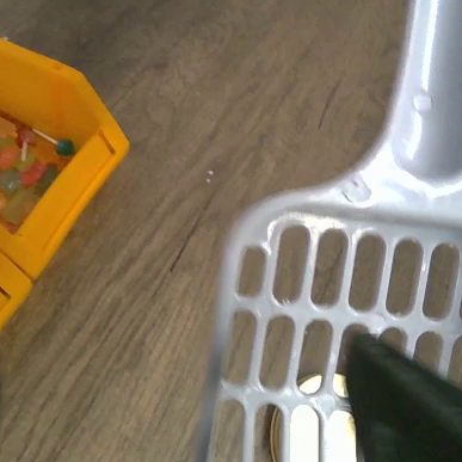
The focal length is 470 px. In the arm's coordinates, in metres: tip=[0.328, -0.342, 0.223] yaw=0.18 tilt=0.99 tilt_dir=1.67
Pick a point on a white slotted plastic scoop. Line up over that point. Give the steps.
White slotted plastic scoop: at (426, 189)
Going straight down, the gripper lands at: (131, 441)
Gap right in the picture ≈ 0.058 m
Gap up in the picture ≈ 0.035 m
Picture right, in the arm's axes = (cos(yaw), sin(yaw)) = (cos(0.18), sin(0.18)) = (0.984, 0.179)
Picture up, in the arm's axes = (-sin(yaw), cos(yaw)) = (-0.179, 0.984)
Move = gap right × picture right + gap up × picture up = 0.058 × (0.984, 0.179) + 0.035 × (-0.179, 0.984) = (0.051, 0.045) m
New position = tip + move = (0.328, -0.342) + (0.051, 0.045) = (0.379, -0.297) m
Length of the move = √(0.051² + 0.045²) = 0.068 m
Lined up already (within 0.02 m)? 0.068 ≥ 0.02, so no
